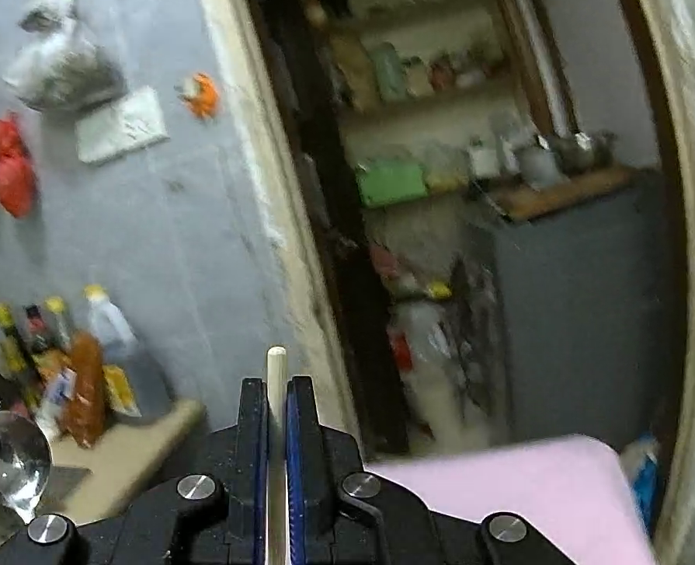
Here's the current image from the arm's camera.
**Question:** Which of the surface at column 268, row 177 or the surface at column 531, row 110 is the shorter distance from the camera?
**Answer:** surface at column 268, row 177

**Question:** How far off is the surface at column 501, row 132 from whoever took this picture in inches? Just the number.
**Answer:** 74.9

**Question:** Is the surface at column 424, row 534 further back in the scene than the surface at column 182, row 95? Write 1 for yes and 0 for no.
**Answer:** 0

**Question:** Which is the far one, the surface at column 519, row 274 or the surface at column 26, row 439?
**Answer:** surface at column 519, row 274

**Question:** Not the pixel distance, the real one: how far is the surface at column 531, row 110 from the surface at column 424, row 534 in inches? Just the number.
**Answer:** 77.1

